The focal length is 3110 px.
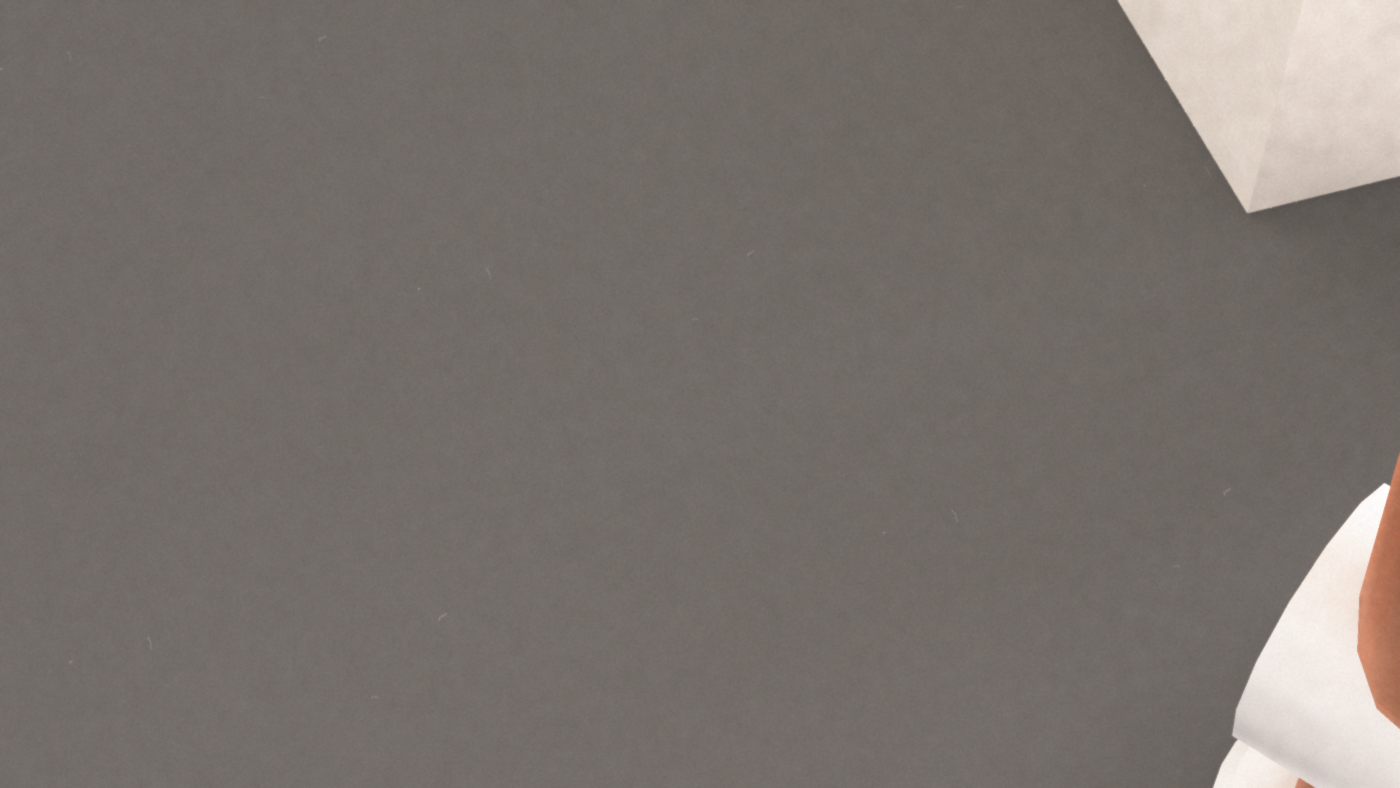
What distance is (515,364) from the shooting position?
34.73 inches

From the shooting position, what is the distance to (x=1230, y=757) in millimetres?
772

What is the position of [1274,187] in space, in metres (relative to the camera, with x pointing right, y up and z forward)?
(0.171, 0.061, 0.924)

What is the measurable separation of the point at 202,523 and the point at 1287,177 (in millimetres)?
334

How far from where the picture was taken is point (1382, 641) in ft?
2.19

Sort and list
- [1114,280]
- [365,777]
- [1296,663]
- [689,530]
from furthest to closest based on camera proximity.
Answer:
[1114,280] > [689,530] > [365,777] > [1296,663]

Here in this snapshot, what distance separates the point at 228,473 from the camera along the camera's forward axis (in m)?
0.85

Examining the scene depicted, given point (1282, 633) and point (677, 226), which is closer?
point (1282, 633)

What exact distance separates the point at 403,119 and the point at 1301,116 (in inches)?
10.49

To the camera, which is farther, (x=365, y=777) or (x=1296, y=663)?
(x=365, y=777)

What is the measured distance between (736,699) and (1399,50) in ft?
0.90

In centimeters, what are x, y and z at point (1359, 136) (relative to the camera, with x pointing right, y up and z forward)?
(19.5, 7.6, 91.9)

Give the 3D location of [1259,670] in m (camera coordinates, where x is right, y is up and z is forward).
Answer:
(0.125, -0.062, 0.695)

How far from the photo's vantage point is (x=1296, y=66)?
88.3cm

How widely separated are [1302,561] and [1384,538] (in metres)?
0.20

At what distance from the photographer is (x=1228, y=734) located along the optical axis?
81.4 cm

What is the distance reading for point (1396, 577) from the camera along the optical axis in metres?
0.65

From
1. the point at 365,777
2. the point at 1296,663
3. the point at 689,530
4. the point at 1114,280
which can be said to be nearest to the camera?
the point at 1296,663

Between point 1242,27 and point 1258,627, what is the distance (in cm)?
18.2

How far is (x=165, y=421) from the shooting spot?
86.4 cm

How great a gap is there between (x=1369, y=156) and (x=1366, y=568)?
26.8 cm

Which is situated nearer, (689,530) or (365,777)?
(365,777)

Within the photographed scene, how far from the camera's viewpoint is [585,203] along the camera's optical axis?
0.92 meters
